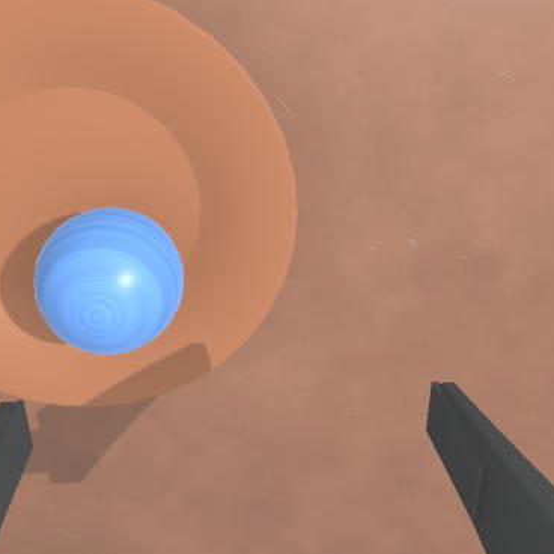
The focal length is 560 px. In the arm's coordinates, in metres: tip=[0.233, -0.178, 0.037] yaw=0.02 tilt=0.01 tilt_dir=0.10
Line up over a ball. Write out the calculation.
Ball: pixel (109, 280)
Where the gripper would land: (220, 253)
Gap right in the image ≈ -0.039 m
Gap up in the image ≈ 0.014 m, ignoring height (the point only appears below the landing spot because of the viewpoint)
Image right, in the arm's axes = (cos(yaw), sin(yaw)) = (cos(0.02), sin(0.02)) = (1.000, 0.020)
Image up, in the arm's axes = (-sin(yaw), cos(yaw)) = (-0.020, 1.000)
Move = gap right * image right + gap up * image up = -0.039 * (1.000, 0.020) + 0.014 * (-0.020, 1.000) = (-0.039, 0.013) m
Goal = tip + move = (0.233, -0.178) + (-0.039, 0.013) = (0.194, -0.165) m
Distance to move = sqrt((-0.039)^2 + 0.013^2) = 0.041 m
Lined up before the move (within 0.02 m)? 0.041 >= 0.02, so no
